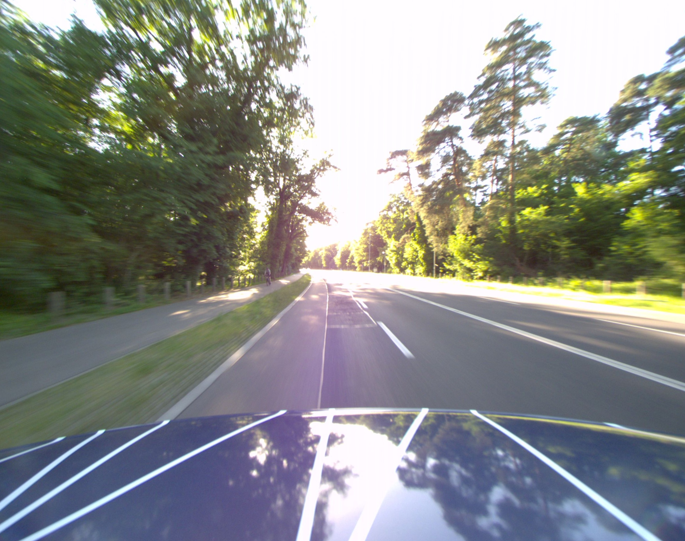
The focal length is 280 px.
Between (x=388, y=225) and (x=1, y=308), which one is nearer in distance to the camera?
(x=1, y=308)

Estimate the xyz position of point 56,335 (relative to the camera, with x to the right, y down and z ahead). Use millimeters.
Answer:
(-7032, 1605, 6509)

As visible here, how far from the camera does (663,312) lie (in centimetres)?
931

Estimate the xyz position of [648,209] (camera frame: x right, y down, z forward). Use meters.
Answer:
(22.14, -4.40, 20.92)

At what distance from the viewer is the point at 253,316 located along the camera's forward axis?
9.44 meters

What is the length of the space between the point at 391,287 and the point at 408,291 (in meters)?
3.28

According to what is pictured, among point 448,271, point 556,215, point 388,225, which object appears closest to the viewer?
point 556,215

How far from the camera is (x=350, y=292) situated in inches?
705

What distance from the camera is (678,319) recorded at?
8179 millimetres

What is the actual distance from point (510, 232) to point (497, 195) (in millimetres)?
4652

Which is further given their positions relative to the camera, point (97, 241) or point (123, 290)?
point (123, 290)

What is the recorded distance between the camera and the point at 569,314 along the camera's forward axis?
915cm

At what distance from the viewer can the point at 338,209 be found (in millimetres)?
36810

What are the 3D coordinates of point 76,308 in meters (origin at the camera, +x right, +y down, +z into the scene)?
(-8.99, 1.28, 8.97)

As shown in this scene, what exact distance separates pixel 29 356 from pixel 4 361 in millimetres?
353

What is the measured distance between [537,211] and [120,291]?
33.0 metres

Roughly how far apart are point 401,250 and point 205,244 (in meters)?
42.7

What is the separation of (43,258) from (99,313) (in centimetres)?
227

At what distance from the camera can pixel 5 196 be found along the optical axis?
624cm

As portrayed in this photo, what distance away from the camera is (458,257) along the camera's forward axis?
106 ft

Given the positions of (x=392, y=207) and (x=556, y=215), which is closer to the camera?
(x=556, y=215)

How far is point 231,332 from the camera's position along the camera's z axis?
22.5 ft

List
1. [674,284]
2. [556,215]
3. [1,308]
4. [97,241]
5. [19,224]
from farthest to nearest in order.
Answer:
[556,215] → [674,284] → [97,241] → [1,308] → [19,224]
